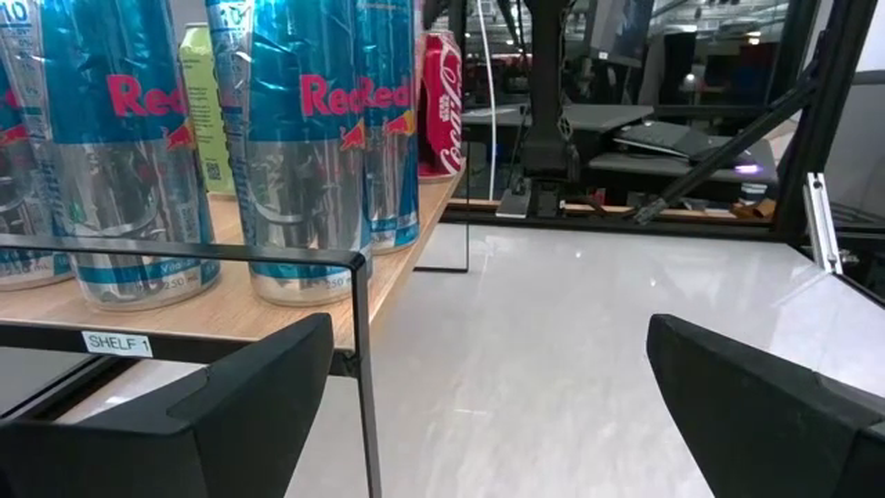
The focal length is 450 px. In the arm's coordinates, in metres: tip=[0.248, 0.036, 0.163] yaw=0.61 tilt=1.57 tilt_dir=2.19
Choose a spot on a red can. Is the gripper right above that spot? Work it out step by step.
Red can: pixel (440, 163)
Spot straight below the gripper: below the picture
Gap right in the picture ≈ -0.017 m
Gap up in the picture ≈ 0.284 m
Picture right, in the arm's axes = (cos(yaw), sin(yaw)) = (cos(0.61), sin(0.61)) = (0.820, 0.573)
Picture up, in the arm's axes = (-sin(yaw), cos(yaw)) = (-0.573, 0.820)
Move = gap right × picture right + gap up × picture up = -0.017 × (0.820, 0.573) + 0.284 × (-0.573, 0.820) = (-0.177, 0.223) m
Target = tip + move = (0.248, 0.036) + (-0.177, 0.223) = (0.071, 0.259) m
Length of the move = √((-0.177)² + 0.223²) = 0.285 m
Lined up (within 0.02 m)? 0.285 ≥ 0.02, so no
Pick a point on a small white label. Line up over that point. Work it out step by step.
Small white label: pixel (120, 345)
Spot straight below the gripper: below the picture
Gap right in the picture ≈ -0.129 m
Gap up in the picture ≈ 0.043 m
Picture right, in the arm's axes = (cos(yaw), sin(yaw)) = (cos(0.61), sin(0.61)) = (0.820, 0.573)
Picture up, in the arm's axes = (-sin(yaw), cos(yaw)) = (-0.573, 0.820)
Move = gap right × picture right + gap up × picture up = -0.129 × (0.820, 0.573) + 0.043 × (-0.573, 0.820) = (-0.130, -0.039) m
Target = tip + move = (0.248, 0.036) + (-0.130, -0.039) = (0.118, -0.003) m
Length of the move = √((-0.130)² + (-0.039)²) = 0.136 m
Lined up already (within 0.02 m)? 0.136 ≥ 0.02, so no
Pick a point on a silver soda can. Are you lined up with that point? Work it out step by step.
Silver soda can: pixel (32, 269)
Spot straight below the gripper: below the picture
Gap right in the picture ≈ -0.188 m
Gap up in the picture ≈ 0.078 m
Picture right, in the arm's axes = (cos(yaw), sin(yaw)) = (cos(0.61), sin(0.61)) = (0.820, 0.573)
Picture up, in the arm's axes = (-sin(yaw), cos(yaw)) = (-0.573, 0.820)
Move = gap right × picture right + gap up × picture up = -0.188 × (0.820, 0.573) + 0.078 × (-0.573, 0.820) = (-0.199, -0.044) m
Target = tip + move = (0.248, 0.036) + (-0.199, -0.044) = (0.049, -0.008) m
Length of the move = √((-0.199)² + (-0.044)²) = 0.204 m
Lined up (within 0.02 m)? 0.204 ≥ 0.02, so no
